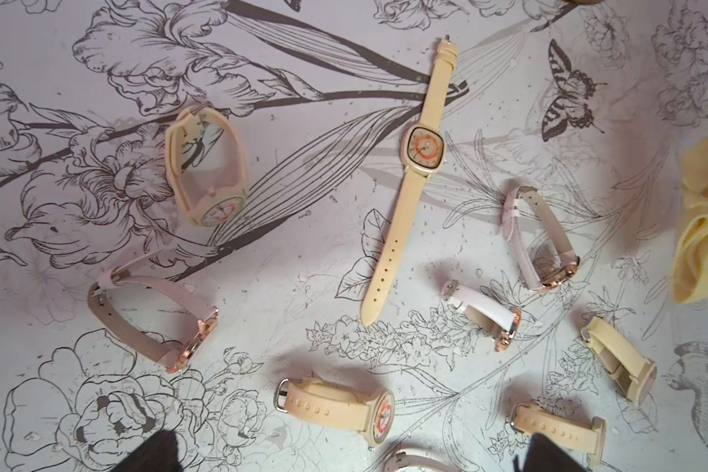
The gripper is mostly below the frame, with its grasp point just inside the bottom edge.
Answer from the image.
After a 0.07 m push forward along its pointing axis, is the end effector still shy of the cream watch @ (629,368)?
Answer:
Yes
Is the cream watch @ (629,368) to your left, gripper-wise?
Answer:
No
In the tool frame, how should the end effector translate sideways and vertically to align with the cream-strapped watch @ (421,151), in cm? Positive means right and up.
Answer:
(5.3, 3.4)
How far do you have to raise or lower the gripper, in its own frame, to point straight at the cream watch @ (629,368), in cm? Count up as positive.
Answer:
-10.1
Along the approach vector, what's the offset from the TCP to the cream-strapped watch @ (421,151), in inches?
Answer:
8.1
